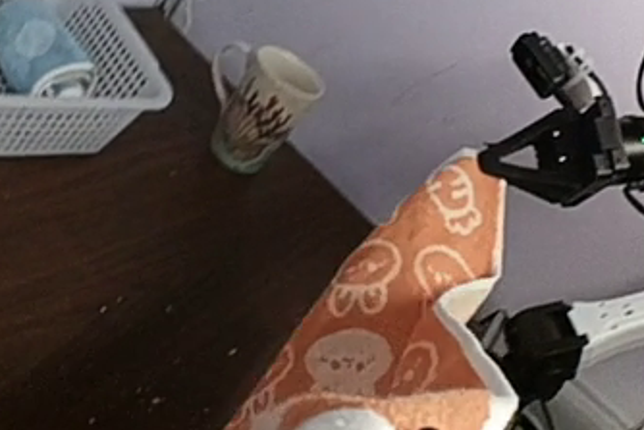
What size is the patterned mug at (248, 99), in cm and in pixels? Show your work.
Physical size ≈ 14.9 cm
Endpoints: (212, 145), (288, 50)
Size in pixels = √((288 - 212)² + (145 - 50)²) = 122 px
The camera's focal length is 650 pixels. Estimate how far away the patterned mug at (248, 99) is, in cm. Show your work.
Distance from the camera = focal length · physical size / size in pixels = 650 · 14.9 / 122 = 79.4 cm
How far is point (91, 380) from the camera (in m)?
0.433
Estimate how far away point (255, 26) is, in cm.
101.3
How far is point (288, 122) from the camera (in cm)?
75.5
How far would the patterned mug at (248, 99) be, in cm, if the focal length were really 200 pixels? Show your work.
Distance from the camera = focal length · physical size / size in pixels = 200 · 14.9 / 122 = 24.4 cm
